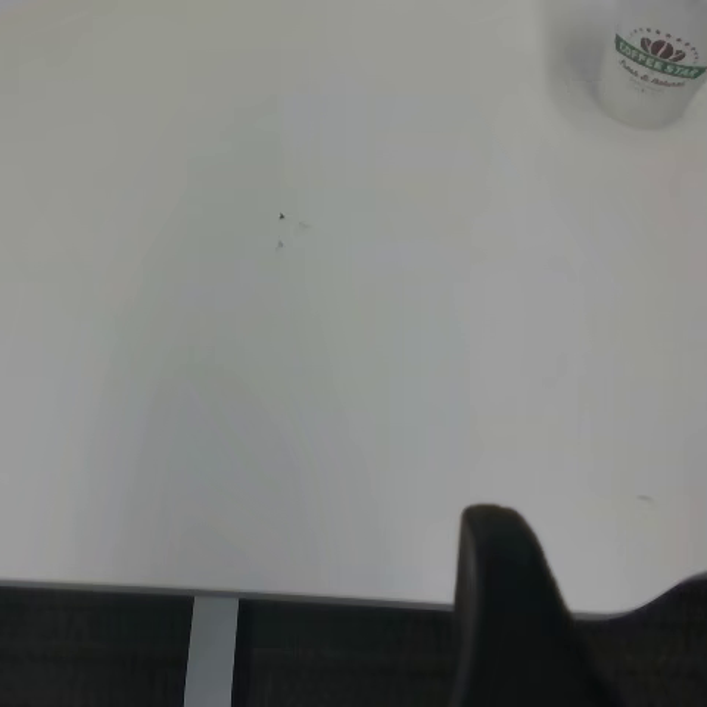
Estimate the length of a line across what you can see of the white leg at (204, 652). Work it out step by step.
Physical size ≈ 5.7 cm
Edge pixels: (188, 651), (233, 654)
Size in pixels = √((233 − 188)² + (654 − 651)²) = 45 px
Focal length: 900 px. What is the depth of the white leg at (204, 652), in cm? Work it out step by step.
Distance from the camera = focal length × physical size / size in pixels = 900 × 5.7 / 45 = 114.0 cm
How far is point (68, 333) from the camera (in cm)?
53.4
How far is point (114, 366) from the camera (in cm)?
52.4
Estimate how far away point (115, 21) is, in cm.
63.9
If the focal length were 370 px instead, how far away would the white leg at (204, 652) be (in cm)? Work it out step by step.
Distance from the camera = focal length × physical size / size in pixels = 370 × 5.7 / 45 = 46.9 cm
